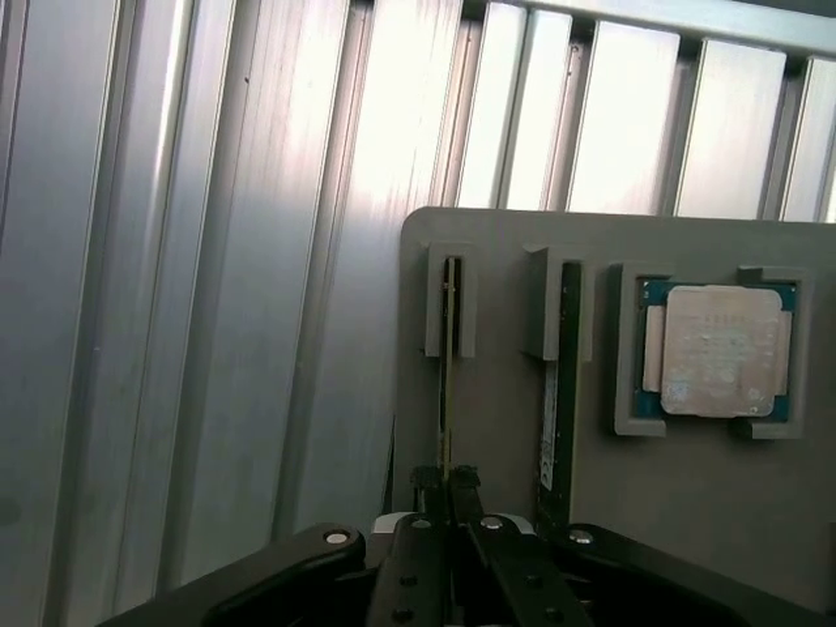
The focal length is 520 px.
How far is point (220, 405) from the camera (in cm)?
18.8
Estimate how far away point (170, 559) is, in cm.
19.0
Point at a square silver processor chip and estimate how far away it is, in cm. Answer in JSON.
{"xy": [721, 345], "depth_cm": 16.8}
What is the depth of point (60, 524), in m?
0.189
